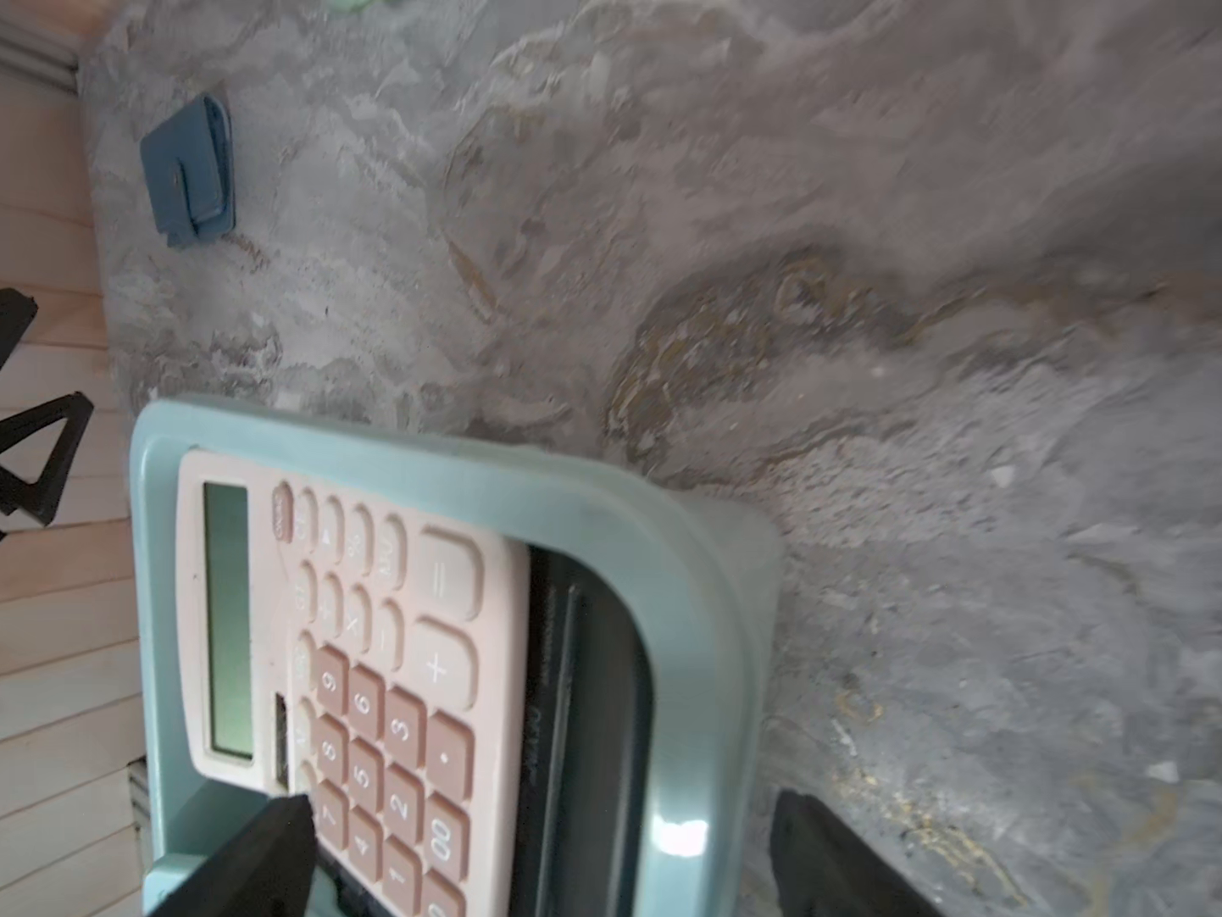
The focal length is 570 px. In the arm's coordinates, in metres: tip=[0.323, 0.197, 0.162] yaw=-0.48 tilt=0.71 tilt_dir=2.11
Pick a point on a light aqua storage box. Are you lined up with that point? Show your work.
Light aqua storage box: pixel (690, 556)
Where the gripper would land if lowered straight down: (787, 607)
Error right in the picture ≈ 0.020 m (as if seen from straight overhead; perspective puts the point's pixel left of the landing spot)
Error up in the picture ≈ 0.043 m
Picture right, in the arm's axes = (cos(yaw), sin(yaw)) = (cos(-0.48), sin(-0.48)) = (0.887, -0.462)
Picture up, in the arm's axes = (-sin(yaw), cos(yaw)) = (0.462, 0.887)
Move = error right × picture right + error up × picture up = 0.020 × (0.887, -0.462) + 0.043 × (0.462, 0.887) = (0.038, 0.029) m
Goal = tip + move = (0.323, 0.197) + (0.038, 0.029) = (0.361, 0.226) m
Length of the move = √(0.038² + 0.029²) = 0.048 m
Lined up (within 0.02 m)? 0.048 ≥ 0.02, so no
